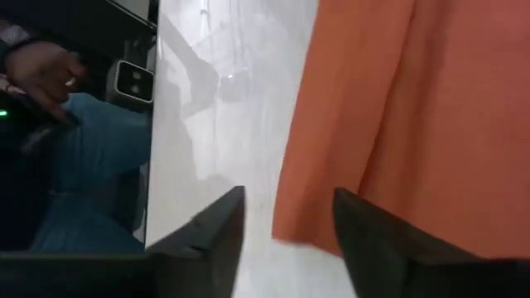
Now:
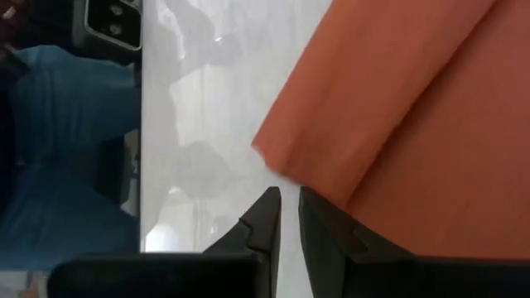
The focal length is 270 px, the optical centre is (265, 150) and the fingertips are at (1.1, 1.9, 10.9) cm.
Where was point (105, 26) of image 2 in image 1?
[128, 88]
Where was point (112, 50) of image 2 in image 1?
[131, 105]
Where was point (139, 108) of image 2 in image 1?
[150, 148]
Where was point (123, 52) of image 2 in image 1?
[140, 105]
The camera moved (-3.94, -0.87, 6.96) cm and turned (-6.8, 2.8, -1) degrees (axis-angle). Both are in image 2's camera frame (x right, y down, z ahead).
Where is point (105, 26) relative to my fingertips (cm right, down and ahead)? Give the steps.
Match in image 1: (128, 88)
Lens distortion: small
Corrected for the turn = (128, 88) rotated by (6.8, -2.8, 1) degrees = (107, 48)
Parallax in y = 48 − 26 = 22 px
Pixels from centre = 48 − 150 = -102 px
Depth = (focal length × move down − pixels from centre × move ahead) ÷ parallax = (270 × (-0.87) − (-102) × 6.96) ÷ 22 = (-234.9 − (-709.92)) ÷ 22 = 475.02 ÷ 22 = 21.6 cm
Right of the camera = (x − centre x) × depth ÷ focal length = (105 − 265) × 21.6 ÷ 270 = -12.8 cm
Down from the camera = (y − centre y) × depth ÷ focal length = (26 − 150) × 21.6 ÷ 270 = -9.9 cm
Offset = (right, down, depth) − fingertips = (-12.8, -9.9, 21.6) − (1.1, 1.9, 10.9) = (-13.9, -11.8, 10.7) cm
Would closing now pinch that exact spot? no
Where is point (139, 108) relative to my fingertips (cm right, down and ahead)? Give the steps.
Match in image 1: (150, 148)
Lens distortion: small
Corrected for the turn = (150, 148) rotated by (6.8, -2.8, 1) degrees = (133, 113)
Parallax in x = 133 − 139 = -6 px, too small to triangulate
Estimated depth ≈ 22.3 cm
Right of the camera ≈ -10.5 cm
Down from the camera ≈ -3.6 cm
Offset = (right, down, depth) − fingertips = (-10.5, -3.6, 22.3) − (1.1, 1.9, 10.9) = (-11.6, -5.5, 11.4) cm
Would closing now pinch that exact spot? no
